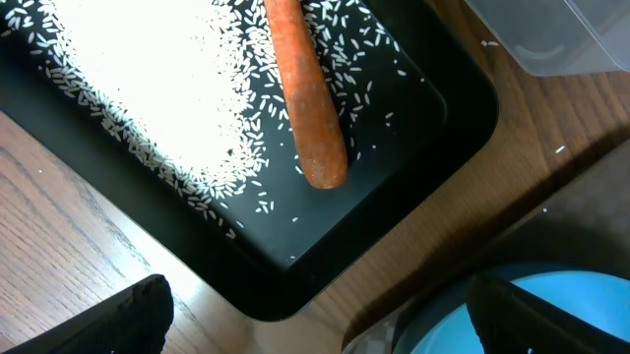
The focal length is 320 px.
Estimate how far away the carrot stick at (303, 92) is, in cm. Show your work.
Real size ≈ 2.4 cm
Edge pixels: (284, 97), (326, 87)
Size in pixels = √((326 - 284)² + (97 - 87)²) = 43 px
Distance from the camera = focal length × real size / size in pixels = 320 × 2.4 / 43 = 17.9 cm
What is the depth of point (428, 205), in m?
0.22
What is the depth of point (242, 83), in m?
0.19
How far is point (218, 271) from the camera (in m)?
0.19
